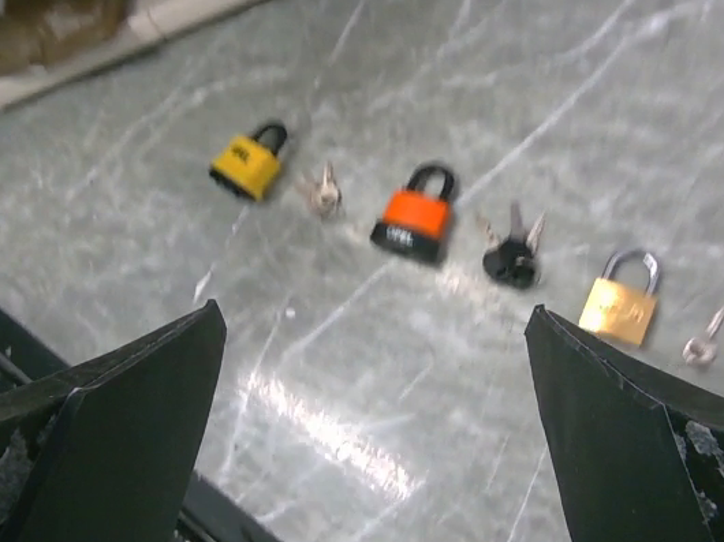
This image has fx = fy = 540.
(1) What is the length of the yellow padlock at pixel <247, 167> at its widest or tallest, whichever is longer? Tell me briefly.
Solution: About 7cm.
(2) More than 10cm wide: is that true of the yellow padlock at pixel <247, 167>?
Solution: no
